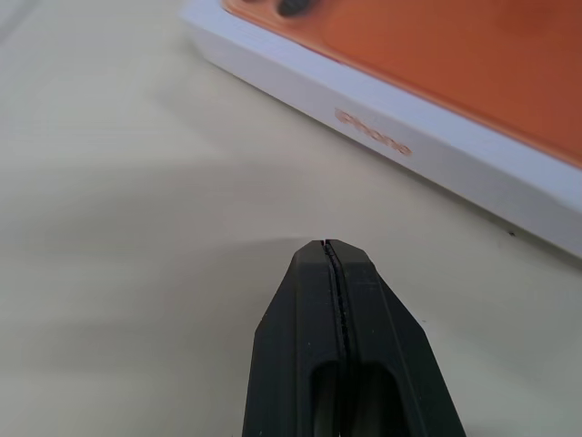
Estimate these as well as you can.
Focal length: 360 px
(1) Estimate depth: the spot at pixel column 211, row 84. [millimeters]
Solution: 131mm
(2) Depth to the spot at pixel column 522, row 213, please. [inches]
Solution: 3.4in
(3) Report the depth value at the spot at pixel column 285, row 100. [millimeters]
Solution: 117mm
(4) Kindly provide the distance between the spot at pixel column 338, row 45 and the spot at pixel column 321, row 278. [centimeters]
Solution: 6.9cm
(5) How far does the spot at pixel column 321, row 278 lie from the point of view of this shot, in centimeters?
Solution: 7.3cm
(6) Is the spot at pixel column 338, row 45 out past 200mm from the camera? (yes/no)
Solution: no
